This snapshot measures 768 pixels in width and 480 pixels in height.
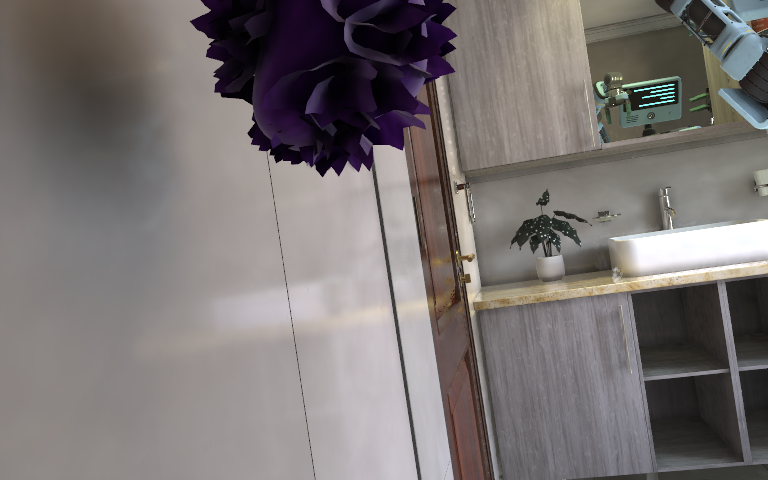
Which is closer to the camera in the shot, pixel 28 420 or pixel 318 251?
pixel 28 420

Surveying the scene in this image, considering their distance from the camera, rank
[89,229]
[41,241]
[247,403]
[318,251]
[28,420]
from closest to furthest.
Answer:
1. [28,420]
2. [41,241]
3. [89,229]
4. [247,403]
5. [318,251]

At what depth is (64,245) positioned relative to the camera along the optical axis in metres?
0.29

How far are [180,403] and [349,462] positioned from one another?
0.32m

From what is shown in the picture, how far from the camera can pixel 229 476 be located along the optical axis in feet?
1.36

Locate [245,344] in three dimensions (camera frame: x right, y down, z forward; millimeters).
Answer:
(-92, 69, 464)

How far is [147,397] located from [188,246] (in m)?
0.10

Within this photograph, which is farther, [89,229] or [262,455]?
[262,455]

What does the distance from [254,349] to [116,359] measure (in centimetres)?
16.3

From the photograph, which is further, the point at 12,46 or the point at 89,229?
the point at 89,229

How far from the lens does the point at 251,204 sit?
0.51 metres

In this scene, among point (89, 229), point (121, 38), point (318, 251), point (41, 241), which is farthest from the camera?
point (318, 251)

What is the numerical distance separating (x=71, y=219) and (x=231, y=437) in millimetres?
181

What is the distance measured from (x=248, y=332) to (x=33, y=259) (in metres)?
0.21

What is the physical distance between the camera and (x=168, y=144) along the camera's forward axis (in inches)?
15.72

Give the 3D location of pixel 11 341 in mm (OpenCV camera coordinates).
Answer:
(-137, 37, 257)

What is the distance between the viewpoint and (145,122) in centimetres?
37.7

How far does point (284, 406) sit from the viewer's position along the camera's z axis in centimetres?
51.7

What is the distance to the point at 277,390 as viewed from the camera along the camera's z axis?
0.51 meters

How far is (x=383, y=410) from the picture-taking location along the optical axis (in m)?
0.83

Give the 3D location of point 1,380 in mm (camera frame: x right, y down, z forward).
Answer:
(-136, 50, 250)

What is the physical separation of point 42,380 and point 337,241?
1.563 feet

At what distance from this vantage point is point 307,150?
310mm
